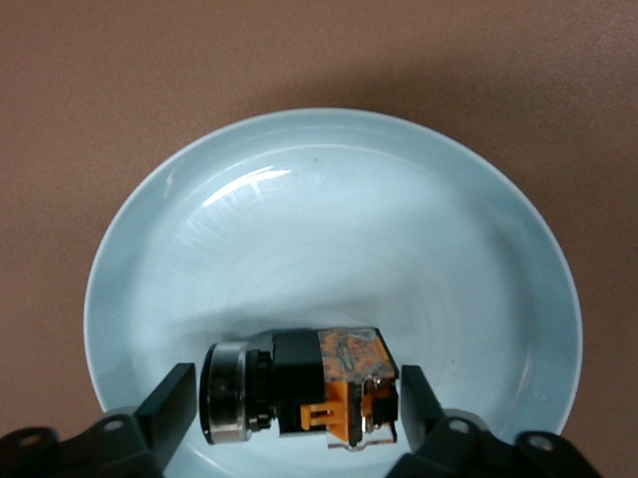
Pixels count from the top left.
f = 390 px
[INFO] the pale blue plate at (328,198) distance from the orange switch at (305,386) (centimetres): 6.7
[INFO] the spot at pixel (536,344) to the spot at pixel (328,268) dist (centimetres): 8.5
[INFO] the orange switch at (305,386) distance to camera (centimetres): 13.0
[INFO] distance camera to the pale blue plate at (328,198) (centimetres): 14.3
[INFO] Distance (the spot at pixel (352,71), the spot at pixel (382,331)) (centimetres): 10.0
[INFO] distance from camera to the spot at pixel (536,344) (centimetres): 14.7
[INFO] the spot at pixel (382,331) observed depth (centimetres): 15.7
